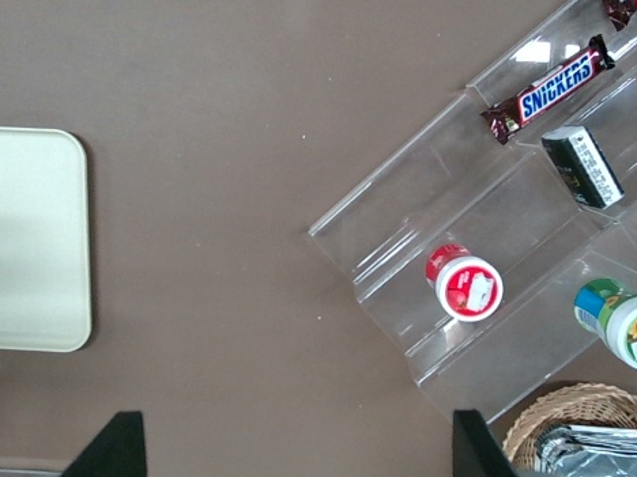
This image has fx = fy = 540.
### depth from camera for the surface at (395, 416)
Reply in plain English.
The distance between the lens and the surface at (395, 416) is 0.645 m.

### How distant is the surface at (524, 446) from the surface at (421, 280)? Reply in plain English.
The segment joining the surface at (421, 280) and the surface at (524, 446) has a length of 0.230 m.

### How far into the scene is the surface at (108, 393), counting from the camera? Reply in plain English.
In this image, the depth of the surface at (108, 393) is roughly 0.664 m.

### If I'm looking through this camera, how far away is the surface at (399, 175)? Reply in plain English.
Judging by eye, the surface at (399, 175) is 0.590 m from the camera.

### Measure the straight-line distance from the surface at (399, 175) to the surface at (369, 219). Reply in plain English.
The actual distance between the surface at (399, 175) and the surface at (369, 219) is close to 0.059 m.

### At what distance from the camera does the surface at (524, 446) appear? Reply in plain English.
From where the picture was taken, the surface at (524, 446) is about 0.617 m away.

### How far off is the surface at (421, 280) from whoever took this picture? Reply in plain English.
Along the camera's viewing axis, the surface at (421, 280) is 0.590 m out.

